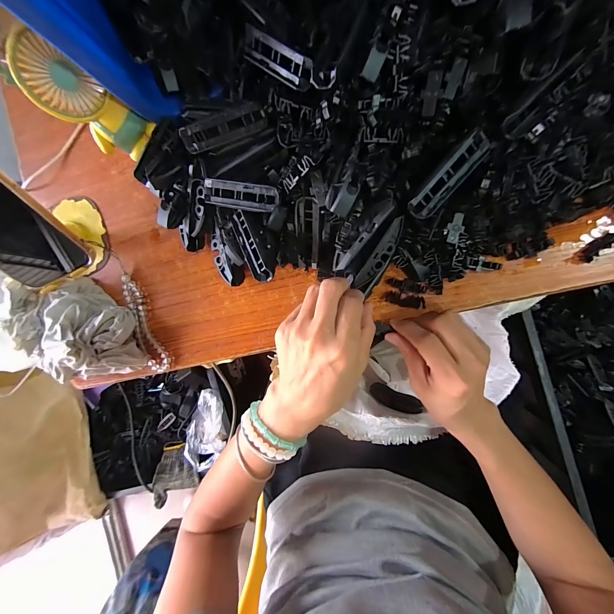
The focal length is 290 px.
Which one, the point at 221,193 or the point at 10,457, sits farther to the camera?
the point at 10,457

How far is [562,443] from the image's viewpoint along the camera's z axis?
1.678 feet

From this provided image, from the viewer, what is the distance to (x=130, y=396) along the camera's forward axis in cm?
69.7

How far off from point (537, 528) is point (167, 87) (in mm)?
543

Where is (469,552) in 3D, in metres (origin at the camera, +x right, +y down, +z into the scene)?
(0.168, 0.254, 0.297)

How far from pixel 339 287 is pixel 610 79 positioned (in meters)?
0.249

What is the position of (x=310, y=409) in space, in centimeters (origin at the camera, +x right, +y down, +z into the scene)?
(0.3, 8.1, 22.6)

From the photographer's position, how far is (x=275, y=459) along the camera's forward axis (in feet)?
0.816

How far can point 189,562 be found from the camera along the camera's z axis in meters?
0.262

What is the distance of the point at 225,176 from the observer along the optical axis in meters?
0.260

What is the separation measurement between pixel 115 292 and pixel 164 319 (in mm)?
70

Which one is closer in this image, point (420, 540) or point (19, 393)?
point (420, 540)

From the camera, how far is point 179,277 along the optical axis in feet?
1.035

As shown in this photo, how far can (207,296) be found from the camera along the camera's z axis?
1.025 ft

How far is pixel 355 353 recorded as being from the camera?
0.217m

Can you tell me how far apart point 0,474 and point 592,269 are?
3.459 ft

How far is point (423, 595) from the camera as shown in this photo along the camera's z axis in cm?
20.6

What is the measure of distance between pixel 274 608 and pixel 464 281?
350mm

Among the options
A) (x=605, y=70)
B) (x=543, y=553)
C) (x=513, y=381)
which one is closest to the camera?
(x=605, y=70)

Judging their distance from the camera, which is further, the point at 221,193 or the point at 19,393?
the point at 19,393

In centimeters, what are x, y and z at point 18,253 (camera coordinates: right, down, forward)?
(-28.8, -5.4, 28.7)

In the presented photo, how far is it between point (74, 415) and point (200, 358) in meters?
0.638

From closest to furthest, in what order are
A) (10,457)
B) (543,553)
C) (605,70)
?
(605,70) → (543,553) → (10,457)
